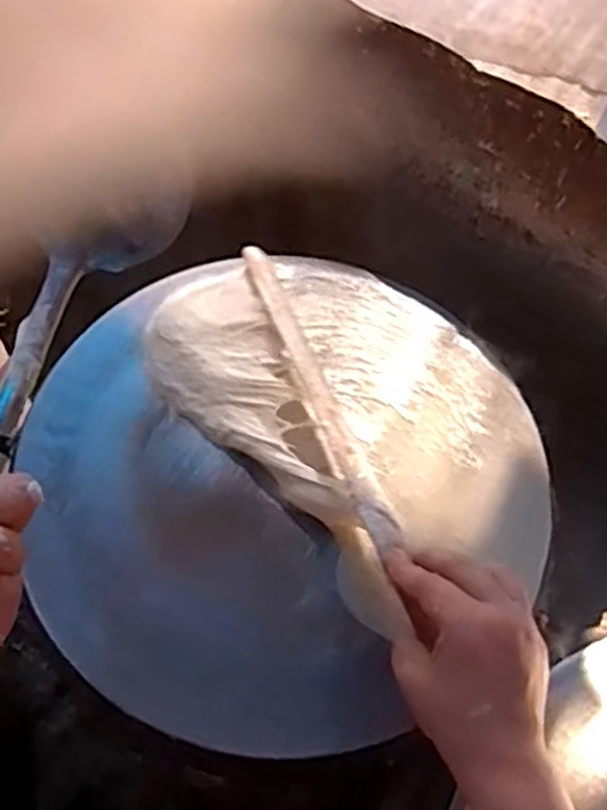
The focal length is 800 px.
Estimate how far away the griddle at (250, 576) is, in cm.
56.6
